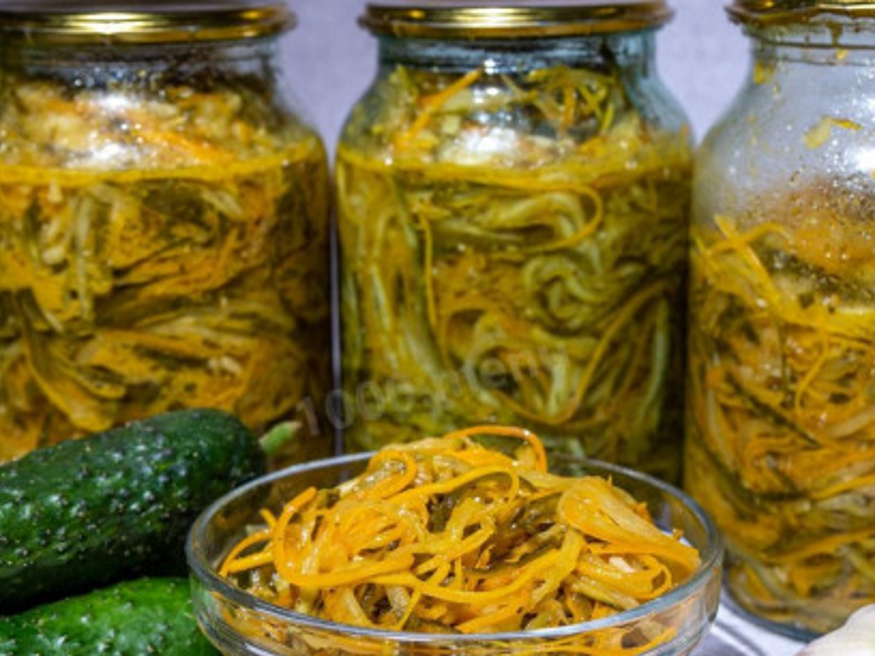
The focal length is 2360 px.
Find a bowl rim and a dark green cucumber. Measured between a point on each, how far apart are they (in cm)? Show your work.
Bowl rim: pixel (460, 639), depth ≈ 51.0 cm
Dark green cucumber: pixel (16, 534), depth ≈ 57.1 cm
Offset across the image ≈ 10.8 cm
Depth offset = 57.1 − 51.0 = 6.1 cm
Total distance = √(offset across the image² + depth offset²) = √(10.8² + 6.1²) = 12.4 cm
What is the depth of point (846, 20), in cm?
57.3
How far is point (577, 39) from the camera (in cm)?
62.7
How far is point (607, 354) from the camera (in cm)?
64.6
